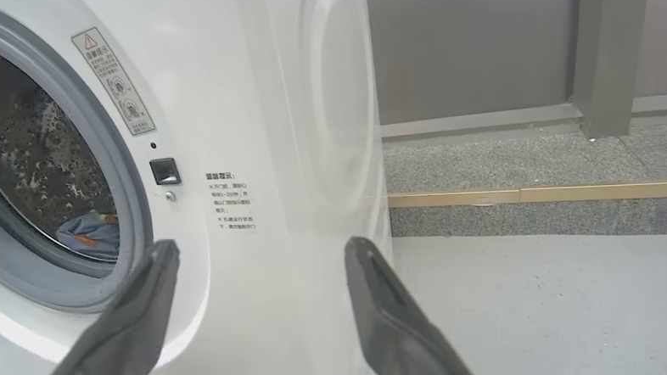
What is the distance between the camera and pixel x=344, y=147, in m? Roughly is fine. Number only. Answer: 0.47
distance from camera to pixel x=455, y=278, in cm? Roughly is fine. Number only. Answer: 90
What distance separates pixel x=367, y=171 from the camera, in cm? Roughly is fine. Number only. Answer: 60
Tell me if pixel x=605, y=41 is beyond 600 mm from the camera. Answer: Yes
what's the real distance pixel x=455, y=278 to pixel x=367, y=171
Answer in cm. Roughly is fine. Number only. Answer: 41
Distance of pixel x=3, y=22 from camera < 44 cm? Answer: Yes
